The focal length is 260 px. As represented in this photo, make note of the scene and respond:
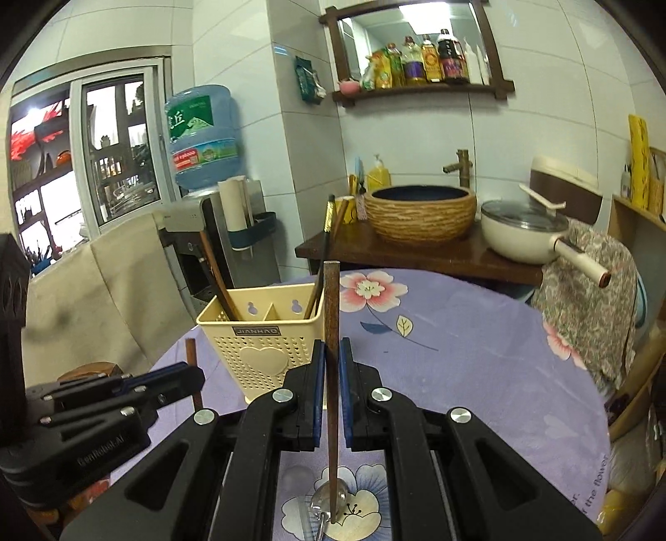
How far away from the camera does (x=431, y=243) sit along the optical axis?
707 mm

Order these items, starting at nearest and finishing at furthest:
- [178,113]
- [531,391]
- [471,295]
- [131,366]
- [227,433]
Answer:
1. [227,433]
2. [531,391]
3. [471,295]
4. [178,113]
5. [131,366]

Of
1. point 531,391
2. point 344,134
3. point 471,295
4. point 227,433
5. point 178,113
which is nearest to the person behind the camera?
point 227,433

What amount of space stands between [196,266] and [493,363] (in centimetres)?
103.9

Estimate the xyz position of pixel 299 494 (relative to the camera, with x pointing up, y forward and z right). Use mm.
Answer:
(-231, 203, -35)

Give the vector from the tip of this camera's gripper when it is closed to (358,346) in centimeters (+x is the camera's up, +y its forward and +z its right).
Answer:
(-7.1, 27.9, 4.1)

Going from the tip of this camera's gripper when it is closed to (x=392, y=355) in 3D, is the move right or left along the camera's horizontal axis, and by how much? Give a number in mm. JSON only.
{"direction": "right", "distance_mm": 92}

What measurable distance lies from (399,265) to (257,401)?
673 mm

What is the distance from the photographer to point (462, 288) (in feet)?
1.630

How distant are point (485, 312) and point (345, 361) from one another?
420 millimetres

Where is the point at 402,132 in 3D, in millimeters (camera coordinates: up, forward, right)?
(624, 921, 295)

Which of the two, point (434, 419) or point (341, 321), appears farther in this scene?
point (341, 321)

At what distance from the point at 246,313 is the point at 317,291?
0.108m

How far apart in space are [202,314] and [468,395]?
0.348 metres

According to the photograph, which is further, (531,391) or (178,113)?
(178,113)

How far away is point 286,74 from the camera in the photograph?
0.680m

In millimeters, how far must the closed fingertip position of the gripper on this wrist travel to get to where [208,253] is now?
238

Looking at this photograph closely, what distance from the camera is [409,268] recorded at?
69.6 cm

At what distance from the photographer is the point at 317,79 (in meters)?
0.757

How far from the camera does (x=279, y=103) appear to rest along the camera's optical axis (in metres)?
0.700

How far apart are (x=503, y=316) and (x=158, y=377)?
492 millimetres

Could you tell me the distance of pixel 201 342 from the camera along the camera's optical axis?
45.6 centimetres

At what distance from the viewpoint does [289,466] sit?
0.236 m

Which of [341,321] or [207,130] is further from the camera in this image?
[207,130]

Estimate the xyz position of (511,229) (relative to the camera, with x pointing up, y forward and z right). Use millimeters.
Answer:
(127, 510, 442)

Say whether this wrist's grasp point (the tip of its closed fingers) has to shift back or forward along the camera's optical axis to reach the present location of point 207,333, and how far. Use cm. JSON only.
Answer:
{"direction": "forward", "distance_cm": 13.1}

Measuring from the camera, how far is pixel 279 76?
0.662m
